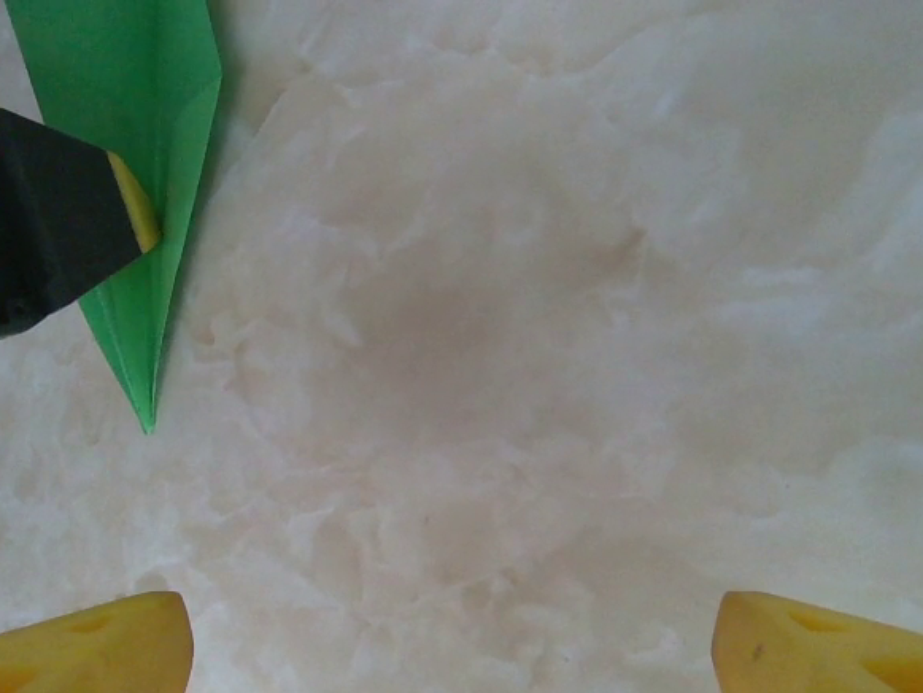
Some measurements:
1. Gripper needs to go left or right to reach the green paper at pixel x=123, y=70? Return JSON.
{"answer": "left"}
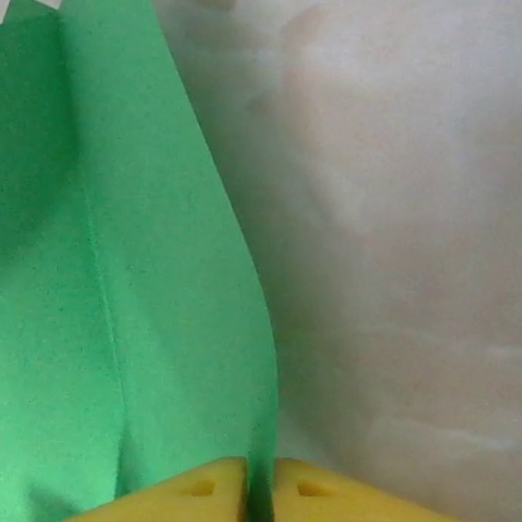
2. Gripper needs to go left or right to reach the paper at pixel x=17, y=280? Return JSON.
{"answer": "left"}
